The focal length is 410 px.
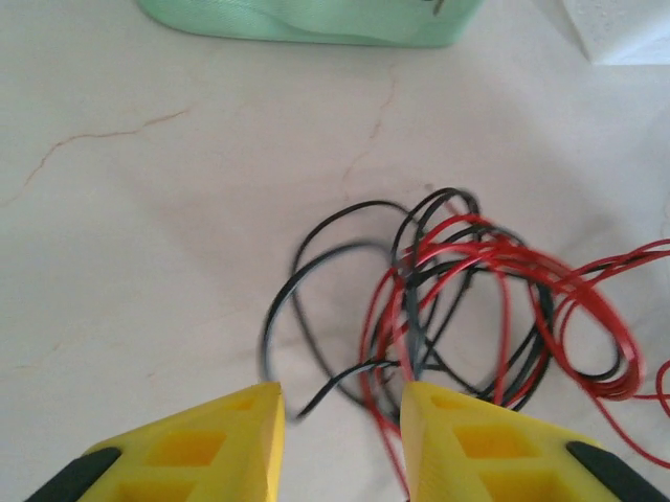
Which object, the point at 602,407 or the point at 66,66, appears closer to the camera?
the point at 66,66

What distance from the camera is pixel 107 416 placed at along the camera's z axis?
0.586 feet

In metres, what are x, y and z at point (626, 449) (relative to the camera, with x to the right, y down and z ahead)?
(0.181, 0.124, 0.253)

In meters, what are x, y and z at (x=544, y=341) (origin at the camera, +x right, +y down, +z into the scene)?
(0.123, 0.054, 0.241)

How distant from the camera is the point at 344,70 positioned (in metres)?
0.288

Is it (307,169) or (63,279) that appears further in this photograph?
(307,169)

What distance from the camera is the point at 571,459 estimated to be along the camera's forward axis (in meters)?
0.059

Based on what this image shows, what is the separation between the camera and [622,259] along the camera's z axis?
0.843 ft

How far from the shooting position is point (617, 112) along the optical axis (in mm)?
370

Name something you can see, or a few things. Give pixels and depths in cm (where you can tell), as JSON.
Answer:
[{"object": "cables", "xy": [472, 293]}, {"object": "mint case", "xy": [313, 17], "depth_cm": 24.5}]

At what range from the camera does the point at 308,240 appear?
0.769 ft

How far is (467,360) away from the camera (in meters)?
0.241

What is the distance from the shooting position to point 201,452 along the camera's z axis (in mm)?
72

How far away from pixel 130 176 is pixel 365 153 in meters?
0.141

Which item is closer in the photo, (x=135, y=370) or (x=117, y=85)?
(x=135, y=370)

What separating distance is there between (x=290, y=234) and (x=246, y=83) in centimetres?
10.5

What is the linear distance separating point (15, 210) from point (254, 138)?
127 mm

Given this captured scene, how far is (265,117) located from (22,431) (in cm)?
19.9
